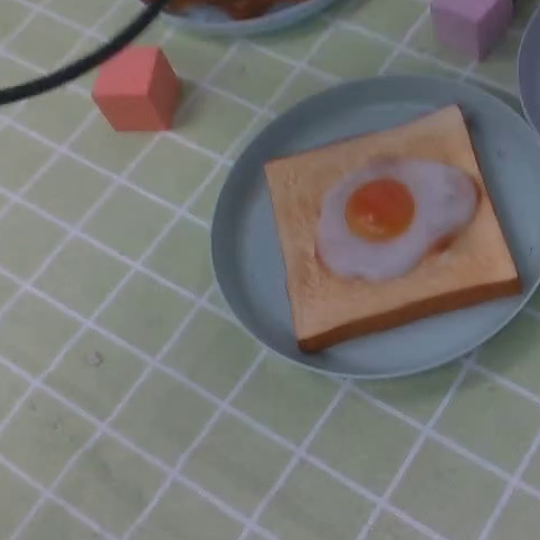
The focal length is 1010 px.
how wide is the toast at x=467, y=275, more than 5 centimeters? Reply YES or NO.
YES
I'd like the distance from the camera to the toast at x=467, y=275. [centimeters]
Approximately 51 centimeters.
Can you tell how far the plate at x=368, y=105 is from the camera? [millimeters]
That's 600 millimeters.
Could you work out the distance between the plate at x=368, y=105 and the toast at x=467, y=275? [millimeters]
It comes to 142 millimeters.
